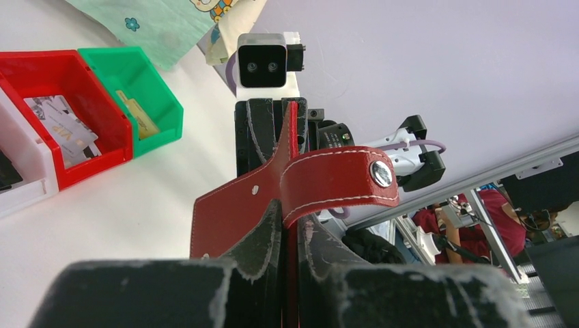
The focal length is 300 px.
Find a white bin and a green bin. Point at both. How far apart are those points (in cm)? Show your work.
White bin: pixel (24, 149), depth: about 35.8 cm
Green bin: pixel (121, 66), depth: about 54.2 cm
Gap across the image: about 16.4 cm
Depth gap = 54.2 - 35.8 = 18.4 cm
Straight-line distance = sqrt(gap across the image^2 + depth gap^2) = sqrt(16.4^2 + 18.4^2) = 24.6 cm
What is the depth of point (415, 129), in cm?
43.7
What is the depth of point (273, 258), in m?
0.078
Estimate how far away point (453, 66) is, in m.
0.717
